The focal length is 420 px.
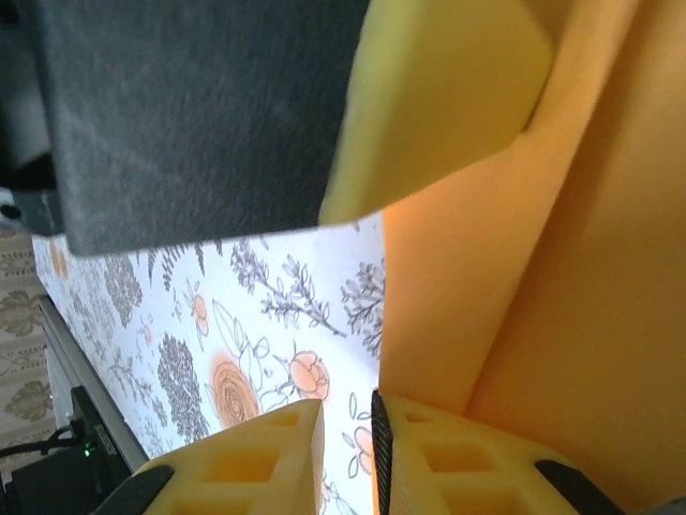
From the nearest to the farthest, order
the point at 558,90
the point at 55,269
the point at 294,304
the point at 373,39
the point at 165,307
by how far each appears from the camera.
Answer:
1. the point at 373,39
2. the point at 558,90
3. the point at 294,304
4. the point at 165,307
5. the point at 55,269

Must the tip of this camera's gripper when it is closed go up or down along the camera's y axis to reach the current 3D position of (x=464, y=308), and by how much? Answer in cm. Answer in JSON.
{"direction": "up", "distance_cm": 2.6}

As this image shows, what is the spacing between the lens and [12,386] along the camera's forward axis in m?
0.580

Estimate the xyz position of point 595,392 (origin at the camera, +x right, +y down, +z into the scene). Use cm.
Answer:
(4.1, 2.2, 6.8)

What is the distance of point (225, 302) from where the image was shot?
15.9 cm

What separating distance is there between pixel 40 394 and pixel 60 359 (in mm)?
193

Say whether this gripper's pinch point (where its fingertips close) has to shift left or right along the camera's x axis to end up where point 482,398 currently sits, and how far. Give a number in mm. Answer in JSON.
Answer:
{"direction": "right", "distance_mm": 25}

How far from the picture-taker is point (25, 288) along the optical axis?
0.557m

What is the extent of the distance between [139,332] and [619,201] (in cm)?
25.4

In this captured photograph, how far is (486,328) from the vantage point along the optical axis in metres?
0.075

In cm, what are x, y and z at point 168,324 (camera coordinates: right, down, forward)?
(-8.9, 3.4, 20.9)

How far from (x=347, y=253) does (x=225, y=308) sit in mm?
74

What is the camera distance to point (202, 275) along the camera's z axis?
17.1 centimetres

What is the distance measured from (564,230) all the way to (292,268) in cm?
7.7

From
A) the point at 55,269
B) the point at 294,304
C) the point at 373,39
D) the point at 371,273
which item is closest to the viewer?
the point at 373,39

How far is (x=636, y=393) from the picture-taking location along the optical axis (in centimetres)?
6.4

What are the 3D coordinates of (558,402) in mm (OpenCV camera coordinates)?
(37, 25, 72)

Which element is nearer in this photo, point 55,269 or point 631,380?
point 631,380

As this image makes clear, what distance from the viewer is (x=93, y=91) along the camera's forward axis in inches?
1.62

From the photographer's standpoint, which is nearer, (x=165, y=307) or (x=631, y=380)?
(x=631, y=380)

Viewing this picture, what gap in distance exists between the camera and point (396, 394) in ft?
0.294

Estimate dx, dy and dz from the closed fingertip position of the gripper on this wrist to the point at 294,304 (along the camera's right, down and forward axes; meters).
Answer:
(-0.017, -0.021, 0.033)

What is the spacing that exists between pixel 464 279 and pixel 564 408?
0.091 feet

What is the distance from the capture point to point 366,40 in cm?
4.0

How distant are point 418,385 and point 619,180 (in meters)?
0.051

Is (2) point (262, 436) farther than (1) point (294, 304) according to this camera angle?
No

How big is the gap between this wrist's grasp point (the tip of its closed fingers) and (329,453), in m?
0.041
